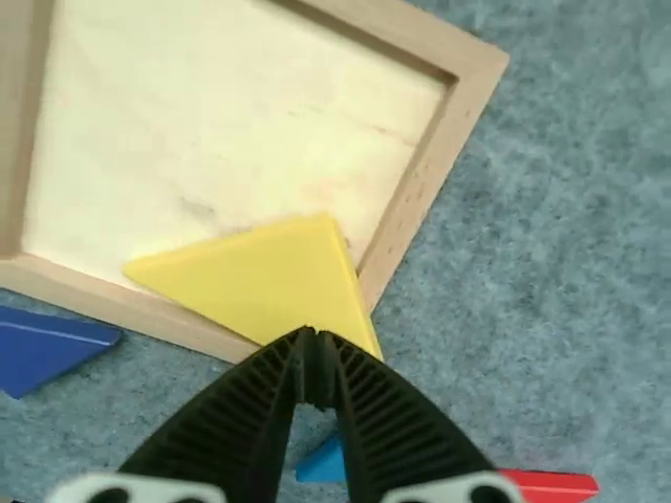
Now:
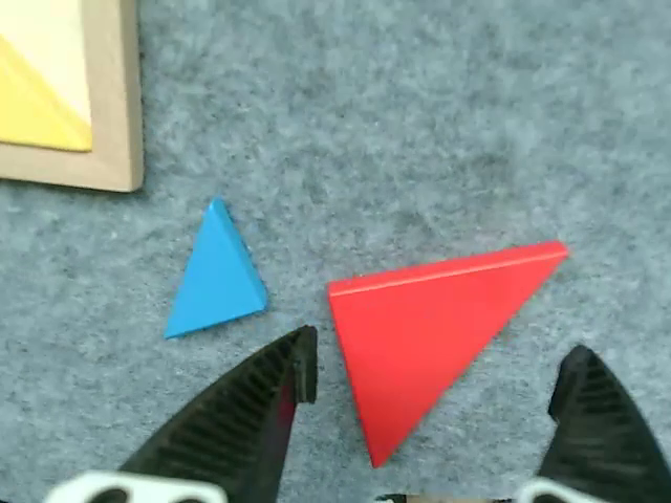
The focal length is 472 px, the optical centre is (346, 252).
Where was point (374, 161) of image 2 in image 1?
[494, 405]
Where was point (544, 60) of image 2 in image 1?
[628, 380]
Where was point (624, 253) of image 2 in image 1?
[626, 488]
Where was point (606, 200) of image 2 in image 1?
[629, 458]
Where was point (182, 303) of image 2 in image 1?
[323, 463]
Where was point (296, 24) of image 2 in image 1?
[481, 321]
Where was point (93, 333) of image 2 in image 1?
hidden
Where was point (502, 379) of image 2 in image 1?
out of view
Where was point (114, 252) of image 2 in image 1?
hidden
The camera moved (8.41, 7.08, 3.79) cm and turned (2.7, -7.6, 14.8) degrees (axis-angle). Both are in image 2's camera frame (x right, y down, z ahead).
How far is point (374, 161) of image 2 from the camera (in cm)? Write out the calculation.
In image 1: (494, 405)
Lens distortion: small
Corrected for the turn = (494, 405) rotated by (-2.7, 7.6, -14.8) degrees = (609, 385)
Parallax in x = 609 - 374 = 235 px
Pixels from centre = 609 - 346 = 263 px
Depth = (focal length × move right - pixels from centre × move ahead) / parallax = (472 × 8.41 - 263 × 3.79) / 235 = (3969.52 - 996.77) / 235 = 2972.75 / 235 = 12.7 cm
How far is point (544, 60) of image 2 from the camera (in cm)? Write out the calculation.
In image 1: (628, 380)
Lens distortion: small
Corrected for the turn = (628, 380) rotated by (-2.7, 7.6, -14.8) degrees = (754, 324)
Parallax in y = 324 - 60 = 264 px
Pixels from centre = 324 - 252 = 72 px
Depth = (focal length × move down - pixels from centre × move ahead) / parallax = (472 × 7.08 - 72 × 3.79) / 264 = (3341.76 - 272.88) / 264 = 3068.88 / 264 = 11.6 cm
